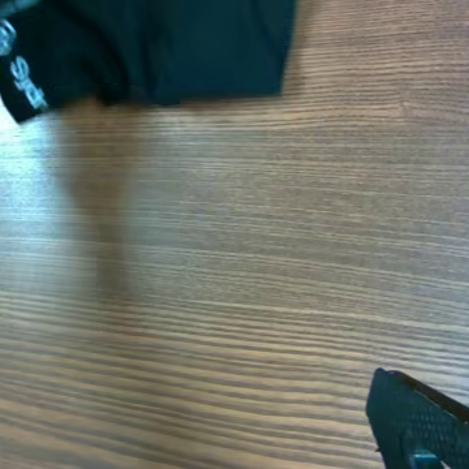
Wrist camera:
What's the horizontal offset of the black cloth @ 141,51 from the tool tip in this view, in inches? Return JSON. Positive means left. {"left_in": 1.0}
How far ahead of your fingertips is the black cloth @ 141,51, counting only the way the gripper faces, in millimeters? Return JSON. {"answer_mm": 243}
